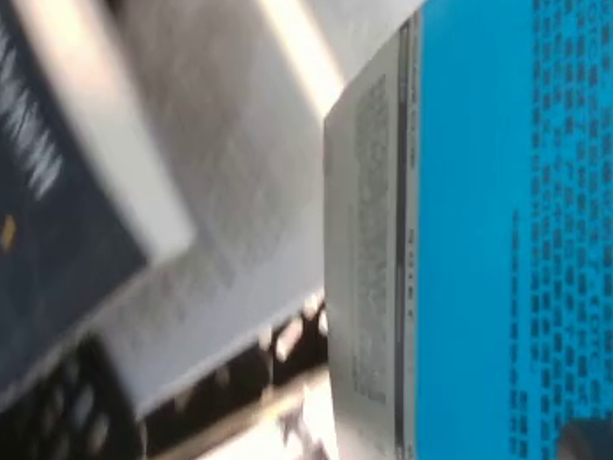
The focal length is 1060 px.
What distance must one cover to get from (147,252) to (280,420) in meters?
0.248

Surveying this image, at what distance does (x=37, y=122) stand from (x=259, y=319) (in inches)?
6.37

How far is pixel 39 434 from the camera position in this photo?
44.3 centimetres

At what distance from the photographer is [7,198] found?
31.7 centimetres

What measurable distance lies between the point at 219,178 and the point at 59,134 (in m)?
0.144

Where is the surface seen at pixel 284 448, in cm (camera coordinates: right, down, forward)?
(-1.1, 10.5, 51.0)

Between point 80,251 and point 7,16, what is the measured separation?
2.66 inches

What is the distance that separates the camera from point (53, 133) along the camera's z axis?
295 mm

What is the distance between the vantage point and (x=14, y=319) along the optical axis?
33.3 cm

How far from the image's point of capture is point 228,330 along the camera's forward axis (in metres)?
0.448

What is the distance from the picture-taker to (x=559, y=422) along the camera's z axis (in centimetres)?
12.5

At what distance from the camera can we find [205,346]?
45.7cm

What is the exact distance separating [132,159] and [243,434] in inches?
9.68

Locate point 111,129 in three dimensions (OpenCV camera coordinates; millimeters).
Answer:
(-52, -27, 287)

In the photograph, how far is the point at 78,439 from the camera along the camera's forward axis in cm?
45.0

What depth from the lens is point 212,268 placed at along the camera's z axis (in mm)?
447

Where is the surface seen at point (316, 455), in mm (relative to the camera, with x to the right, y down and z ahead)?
(5, 110, 518)
